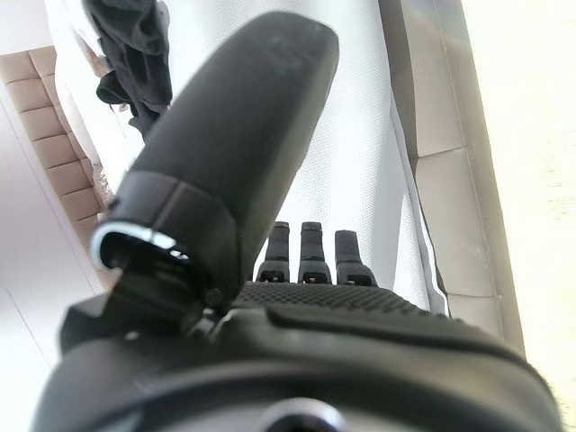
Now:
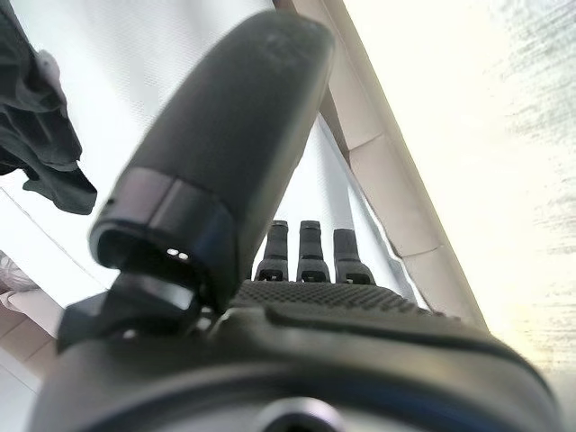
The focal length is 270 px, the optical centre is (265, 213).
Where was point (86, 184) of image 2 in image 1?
hidden
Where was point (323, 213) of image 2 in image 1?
[371, 217]
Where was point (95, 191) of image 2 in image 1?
hidden
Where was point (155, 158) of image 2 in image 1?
on the gripper
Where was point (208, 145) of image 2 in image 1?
on the gripper
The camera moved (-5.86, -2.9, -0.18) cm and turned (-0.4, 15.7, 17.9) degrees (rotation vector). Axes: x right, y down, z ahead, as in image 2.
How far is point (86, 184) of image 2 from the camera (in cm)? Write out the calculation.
In image 1: hidden, so can't triangulate
Depth by eye ~ 45.4 cm
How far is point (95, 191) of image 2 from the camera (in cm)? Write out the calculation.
In image 1: hidden, so can't triangulate
Depth by eye ~ 46.5 cm
